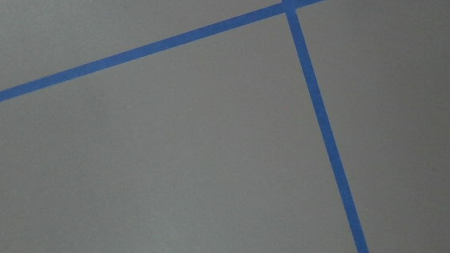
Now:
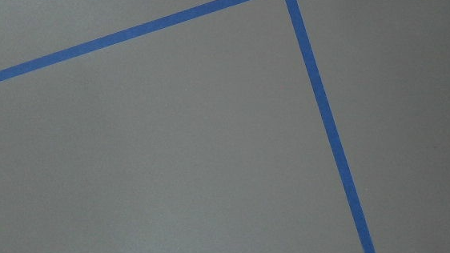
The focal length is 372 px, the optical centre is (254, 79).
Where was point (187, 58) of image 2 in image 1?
[192, 78]
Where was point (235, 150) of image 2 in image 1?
[238, 169]
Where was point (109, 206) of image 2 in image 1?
[114, 222]
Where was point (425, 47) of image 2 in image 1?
[426, 70]
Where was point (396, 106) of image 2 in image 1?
[397, 128]
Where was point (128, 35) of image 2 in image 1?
[134, 55]
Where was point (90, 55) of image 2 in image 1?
[96, 74]
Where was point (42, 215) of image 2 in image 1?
[48, 231]
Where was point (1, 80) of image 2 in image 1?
[9, 97]
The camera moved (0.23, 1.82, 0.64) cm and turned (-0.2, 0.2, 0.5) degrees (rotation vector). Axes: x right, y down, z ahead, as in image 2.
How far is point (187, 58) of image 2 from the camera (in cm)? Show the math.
In image 1: (192, 78)
Lens distortion: small
Without the rotation = (192, 78) rotated by (0.2, -0.2, -0.5) degrees = (191, 77)
Shift in y = 77 - 58 = 19 px
Pixels from centre = 77 - 79 = -2 px
Depth = (focal length * move down - pixels from centre * move ahead) / shift = (372 * 1.82 - (-2) * 0.64) / 19 = (677.04 - (-1.28)) / 19 = 678.32 / 19 = 35.7 cm
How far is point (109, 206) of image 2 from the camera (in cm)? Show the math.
In image 1: (114, 222)
Lens distortion: small
Without the rotation = (114, 222) rotated by (0.2, -0.2, -0.5) degrees = (114, 222)
Shift in y = 222 - 206 = 16 px
Pixels from centre = 222 - 79 = 143 px
Depth = (focal length * move down - pixels from centre * move ahead) / shift = (372 * 1.82 - 143 * 0.64) / 16 = (677.04 - 91.52) / 16 = 585.52 / 16 = 36.6 cm
